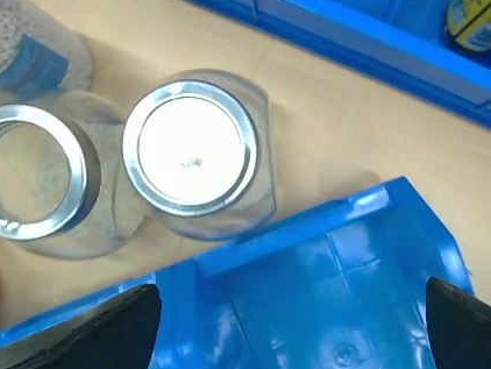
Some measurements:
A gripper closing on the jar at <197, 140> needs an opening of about 7.2 cm.
